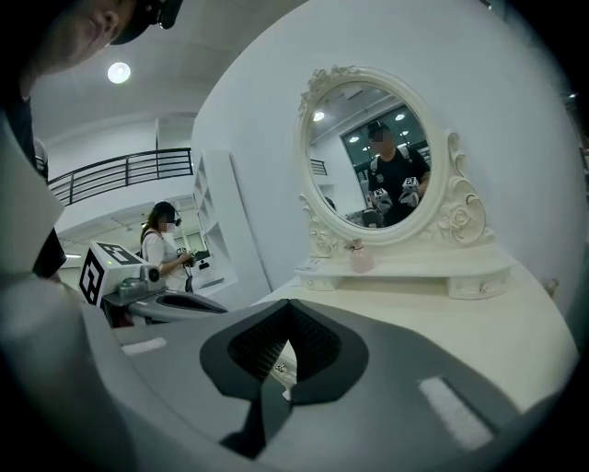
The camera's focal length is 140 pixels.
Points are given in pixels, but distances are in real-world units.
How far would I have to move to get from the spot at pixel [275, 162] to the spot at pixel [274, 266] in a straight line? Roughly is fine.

29 in

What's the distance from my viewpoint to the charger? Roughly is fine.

I'd need a view that shows the charger, and this one doesn't.

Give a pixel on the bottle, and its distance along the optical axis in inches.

[361, 259], 16 in

